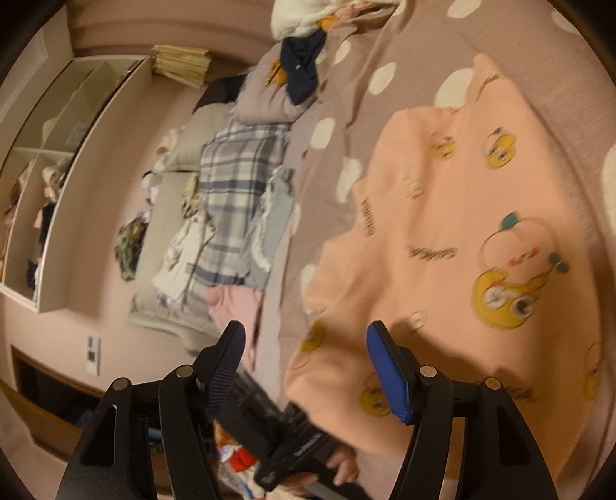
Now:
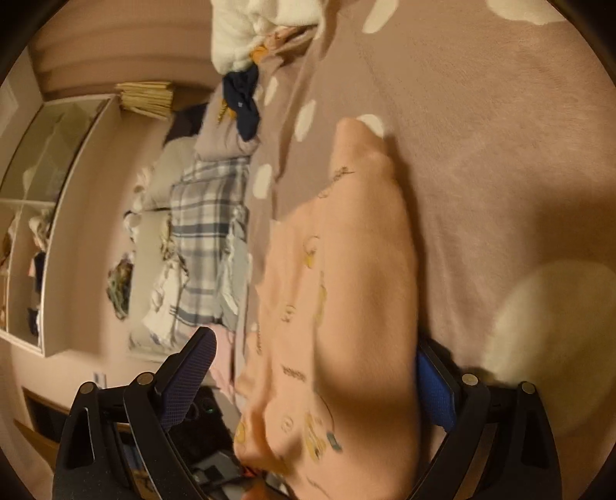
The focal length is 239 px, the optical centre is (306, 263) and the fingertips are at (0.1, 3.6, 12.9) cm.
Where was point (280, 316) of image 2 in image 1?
[405, 194]
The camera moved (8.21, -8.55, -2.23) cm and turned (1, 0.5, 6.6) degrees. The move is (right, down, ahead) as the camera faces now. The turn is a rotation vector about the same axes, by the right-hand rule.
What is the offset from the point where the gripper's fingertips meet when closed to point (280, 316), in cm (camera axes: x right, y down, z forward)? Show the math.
Same point in image 1: (405, 194)
Lens distortion: small
Without the rotation = (405, 194) rotated by (-1, -0.5, -6.6) degrees = (394, 188)
Shift in y = 188 - 316 = -128 px
Pixels from centre = 188 - 263 = -75 px
Depth = (focal length · move down - pixels from centre · move ahead) / shift = (239 · (-8.55) - (-75) · (-2.23)) / (-128) = (-2043.45 - 167.25) / (-128) = -2210.7 / (-128) = 17.3 cm
Right of the camera = (x - centre x) · depth / focal length = (280 - 306) · 17.3 / 239 = -1.9 cm
Down from the camera = (y - centre y) · depth / focal length = (316 - 263) · 17.3 / 239 = 3.8 cm
Offset = (right, down, depth) - fingertips = (-1.9, 3.8, 17.3) - (0.1, 3.6, 12.9) = (-2.0, 0.2, 4.4) cm
Between the fingers? no
